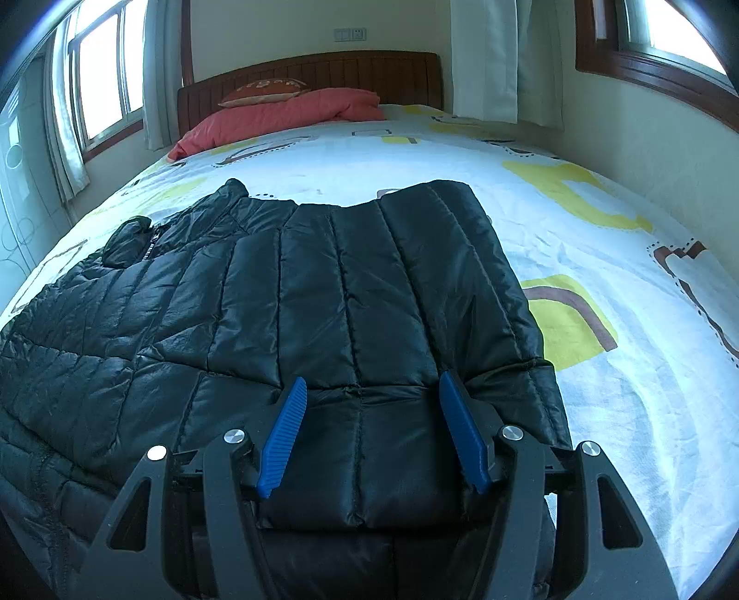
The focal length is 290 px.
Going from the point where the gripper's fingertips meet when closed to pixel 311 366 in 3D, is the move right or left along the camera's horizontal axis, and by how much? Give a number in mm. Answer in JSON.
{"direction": "left", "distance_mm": 29}

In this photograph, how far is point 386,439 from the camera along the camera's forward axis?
4.00 inches

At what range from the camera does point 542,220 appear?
257mm

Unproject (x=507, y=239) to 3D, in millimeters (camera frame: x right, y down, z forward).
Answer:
(120, -61, 226)

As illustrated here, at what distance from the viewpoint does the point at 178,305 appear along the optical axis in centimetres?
15.1

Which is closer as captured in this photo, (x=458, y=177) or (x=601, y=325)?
(x=601, y=325)

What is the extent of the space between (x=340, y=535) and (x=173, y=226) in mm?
312

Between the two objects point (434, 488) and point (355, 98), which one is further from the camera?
point (355, 98)

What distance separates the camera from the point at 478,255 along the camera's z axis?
14.9 centimetres

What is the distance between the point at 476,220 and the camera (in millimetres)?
168

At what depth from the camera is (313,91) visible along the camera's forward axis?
87.8 cm

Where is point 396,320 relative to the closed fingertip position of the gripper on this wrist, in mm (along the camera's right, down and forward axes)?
(10, -31, 9)

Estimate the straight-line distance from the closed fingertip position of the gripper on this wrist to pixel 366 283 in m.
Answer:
0.058

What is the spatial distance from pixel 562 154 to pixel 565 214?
445mm

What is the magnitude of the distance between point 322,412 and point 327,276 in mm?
83

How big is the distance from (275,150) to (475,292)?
62.0cm

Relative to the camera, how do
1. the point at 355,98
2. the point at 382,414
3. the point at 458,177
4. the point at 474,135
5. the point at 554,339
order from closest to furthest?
the point at 382,414 < the point at 554,339 < the point at 458,177 < the point at 474,135 < the point at 355,98

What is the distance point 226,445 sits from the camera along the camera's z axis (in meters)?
0.068

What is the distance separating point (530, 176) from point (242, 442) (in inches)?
19.32

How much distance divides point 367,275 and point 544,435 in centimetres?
12.3

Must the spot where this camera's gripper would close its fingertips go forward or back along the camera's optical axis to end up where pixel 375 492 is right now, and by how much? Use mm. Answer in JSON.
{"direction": "back", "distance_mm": 43}

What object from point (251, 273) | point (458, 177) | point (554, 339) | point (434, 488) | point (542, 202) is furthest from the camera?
point (458, 177)

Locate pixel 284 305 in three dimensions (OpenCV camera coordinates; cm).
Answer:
(-4.9, -0.2, 15.2)

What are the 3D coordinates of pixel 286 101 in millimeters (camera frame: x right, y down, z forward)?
(-339, -811, 849)

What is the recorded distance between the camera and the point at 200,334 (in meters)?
0.136

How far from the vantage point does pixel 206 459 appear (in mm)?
61

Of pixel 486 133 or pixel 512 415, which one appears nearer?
pixel 512 415
